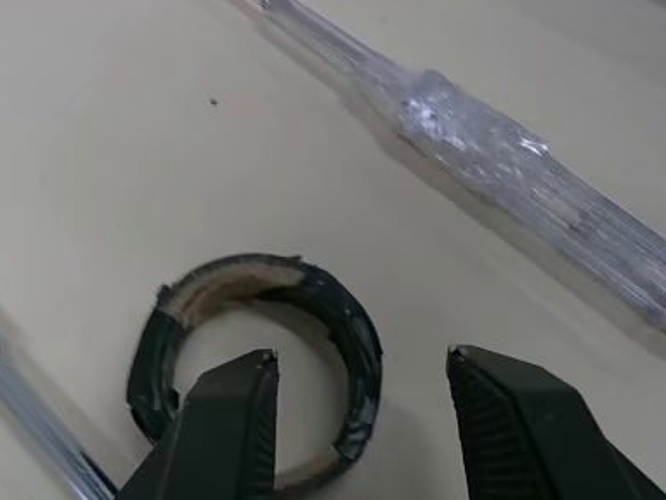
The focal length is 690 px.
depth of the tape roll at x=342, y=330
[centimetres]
12.2cm

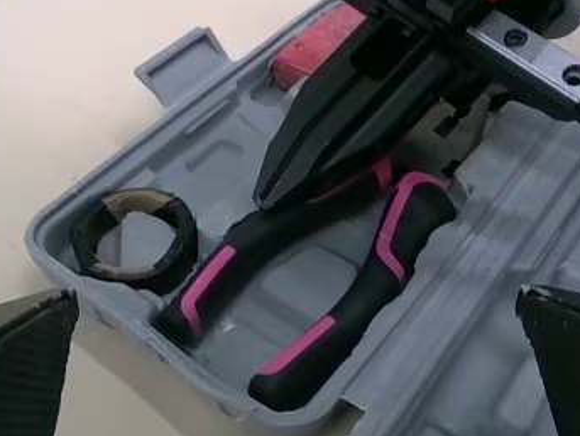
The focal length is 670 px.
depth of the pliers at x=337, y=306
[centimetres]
20.0cm

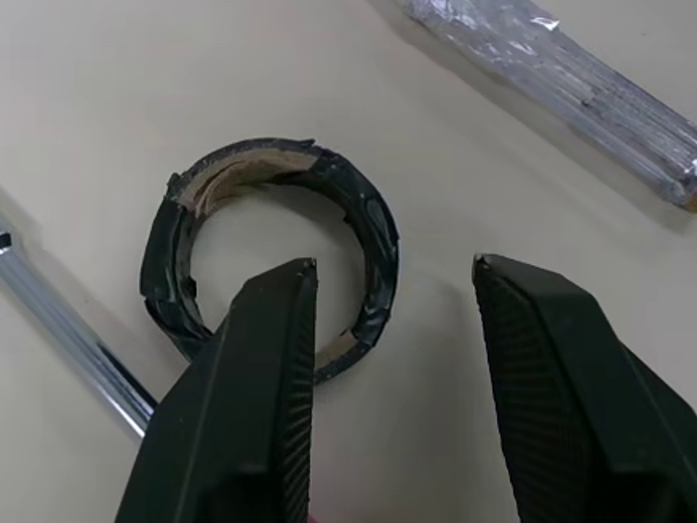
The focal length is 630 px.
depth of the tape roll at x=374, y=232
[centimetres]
11.0cm

